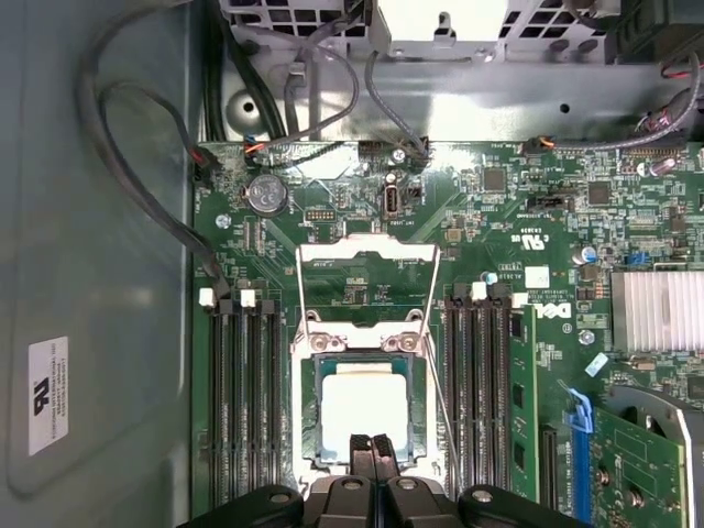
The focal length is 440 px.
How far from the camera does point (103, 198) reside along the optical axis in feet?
0.50

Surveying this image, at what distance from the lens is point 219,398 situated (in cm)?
22.3

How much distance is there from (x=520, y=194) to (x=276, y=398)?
170 mm

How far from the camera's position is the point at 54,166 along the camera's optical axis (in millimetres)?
125

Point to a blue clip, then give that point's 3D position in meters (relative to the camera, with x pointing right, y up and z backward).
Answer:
(579, 411), at (0.116, -0.073, -0.220)

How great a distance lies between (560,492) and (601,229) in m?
0.14

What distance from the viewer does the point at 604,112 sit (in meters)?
0.25

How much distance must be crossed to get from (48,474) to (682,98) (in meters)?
0.31

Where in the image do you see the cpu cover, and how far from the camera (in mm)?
[370, 244], 180 mm

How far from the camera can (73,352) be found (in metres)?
0.13

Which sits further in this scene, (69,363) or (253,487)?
(253,487)

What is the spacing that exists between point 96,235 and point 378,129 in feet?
0.53

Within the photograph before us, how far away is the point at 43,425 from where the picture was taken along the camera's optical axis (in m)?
0.12

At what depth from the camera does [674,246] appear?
23.6 cm

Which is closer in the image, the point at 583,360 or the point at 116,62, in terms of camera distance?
the point at 116,62

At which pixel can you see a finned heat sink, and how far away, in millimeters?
[658,310], 225 millimeters

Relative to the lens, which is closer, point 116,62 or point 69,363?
point 69,363

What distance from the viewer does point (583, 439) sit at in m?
0.22

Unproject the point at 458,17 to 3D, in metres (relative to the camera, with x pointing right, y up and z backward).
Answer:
(0.038, 0.092, -0.156)

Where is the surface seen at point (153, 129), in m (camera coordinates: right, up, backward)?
(-0.088, 0.062, -0.191)
